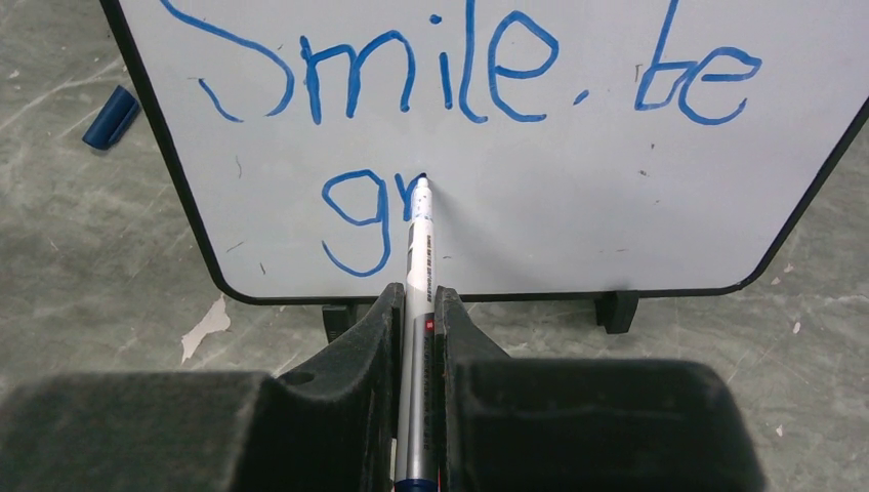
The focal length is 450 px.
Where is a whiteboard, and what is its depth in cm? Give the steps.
Position in the image: (620, 128)
Edge pixels: (163, 151), (842, 151)
Size in the image = 842 - 163 = 679 px
Physical size ≈ 30.0 cm
Distance from the camera = focal length * physical size / size in the image = 450 * 30.0 / 679 = 19.9 cm
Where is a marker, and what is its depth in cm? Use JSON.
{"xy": [414, 450], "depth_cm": 10.6}
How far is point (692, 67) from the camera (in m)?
0.173
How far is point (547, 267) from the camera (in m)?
0.236
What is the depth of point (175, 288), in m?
0.260
